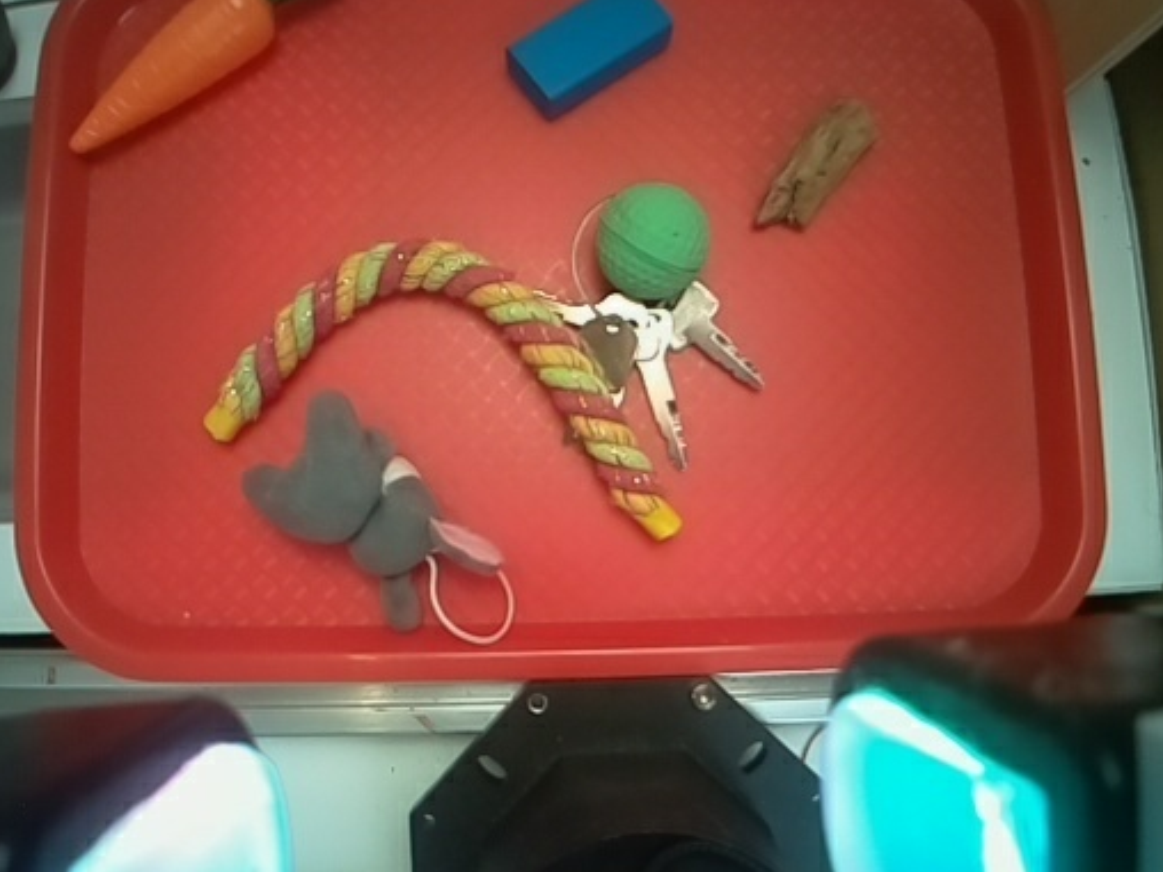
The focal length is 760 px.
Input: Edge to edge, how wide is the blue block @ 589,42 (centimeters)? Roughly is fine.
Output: 3 cm.
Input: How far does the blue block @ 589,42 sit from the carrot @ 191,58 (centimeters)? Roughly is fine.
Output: 15 cm.
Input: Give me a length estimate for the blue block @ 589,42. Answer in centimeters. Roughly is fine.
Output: 6 cm.
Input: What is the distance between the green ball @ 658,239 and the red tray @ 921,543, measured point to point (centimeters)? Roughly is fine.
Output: 15 cm.
